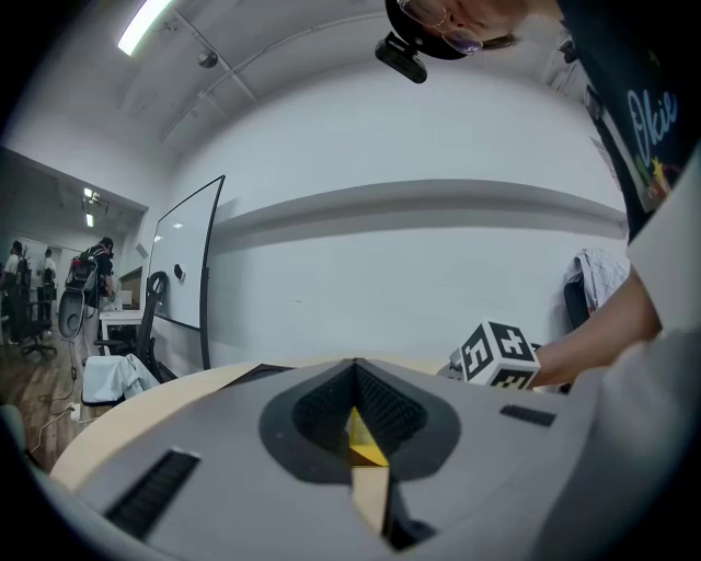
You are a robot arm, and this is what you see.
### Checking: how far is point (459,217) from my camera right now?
Approximately 66.2 cm.

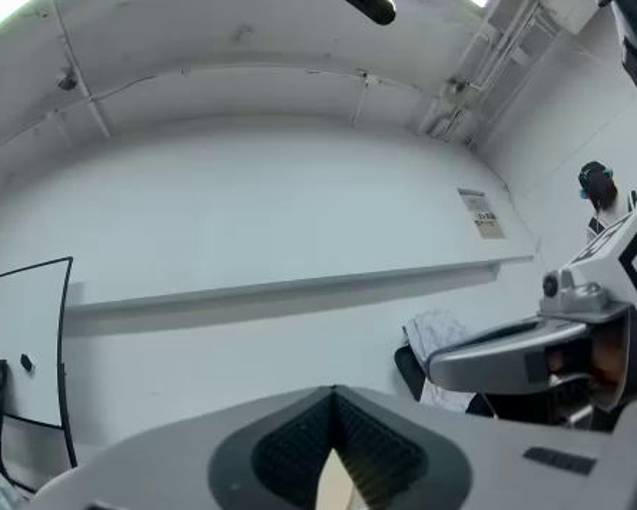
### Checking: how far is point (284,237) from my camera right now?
Approximately 120.1 cm.

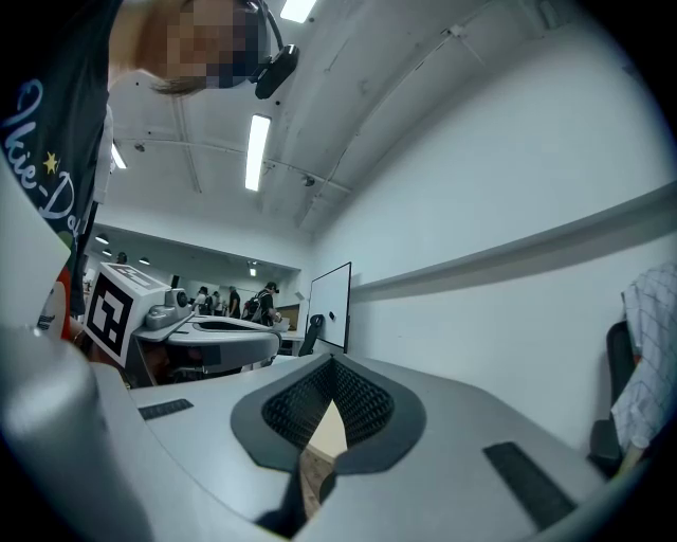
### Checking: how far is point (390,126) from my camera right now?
Approximately 133.2 cm.

